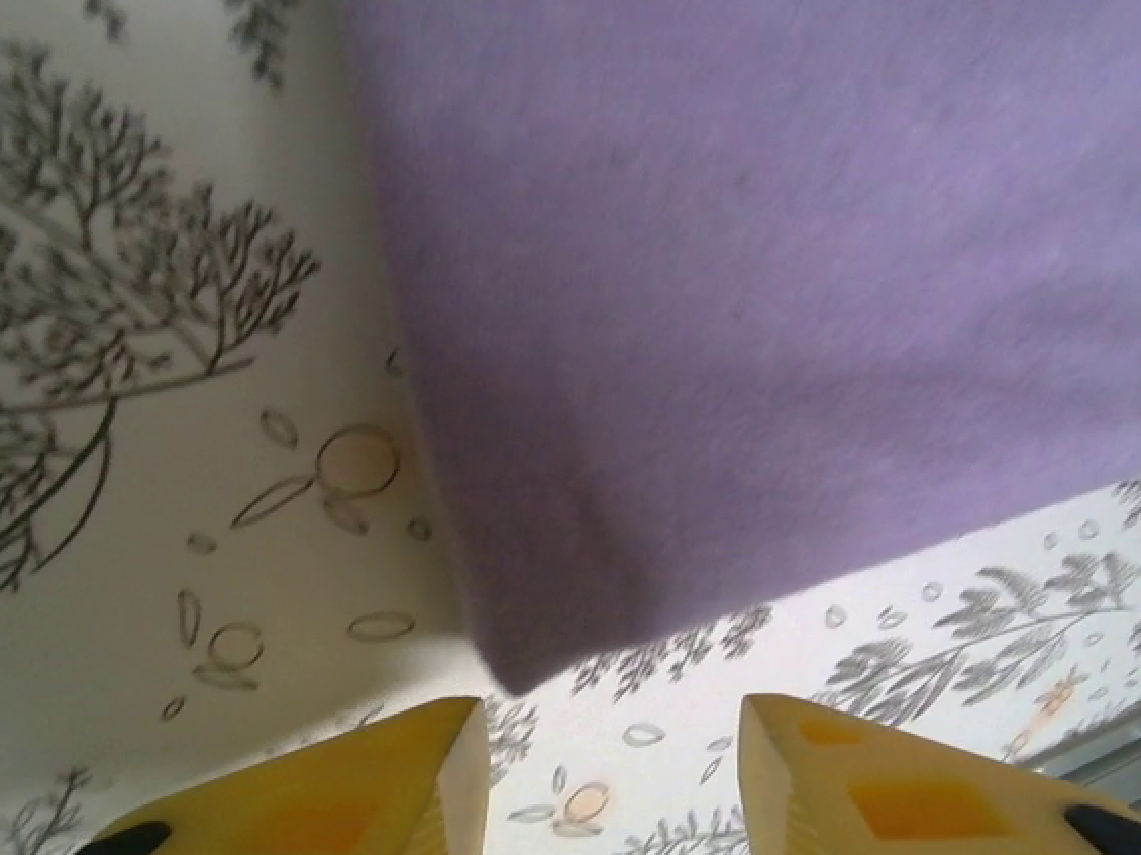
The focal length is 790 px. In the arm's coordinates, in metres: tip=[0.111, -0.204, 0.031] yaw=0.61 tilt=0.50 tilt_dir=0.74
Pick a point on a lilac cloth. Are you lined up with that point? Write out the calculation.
Lilac cloth: pixel (806, 267)
Going straight down, the gripper lands at: (555, 653)
Gap right in the picture ≈ 0.037 m
Gap up in the picture ≈ 0.050 m
Picture right, in the arm's axes = (cos(yaw), sin(yaw)) = (cos(0.61), sin(0.61)) = (0.820, 0.573)
Picture up, in the arm's axes = (-sin(yaw), cos(yaw)) = (-0.573, 0.820)
Move = gap right × picture right + gap up × picture up = 0.037 × (0.820, 0.573) + 0.050 × (-0.573, 0.820) = (0.002, 0.062) m
Target = tip + move = (0.111, -0.204) + (0.002, 0.062) = (0.113, -0.142) m
Length of the move = √(0.002² + 0.062²) = 0.062 m
Lined up (within 0.02 m)? 0.062 ≥ 0.02, so no
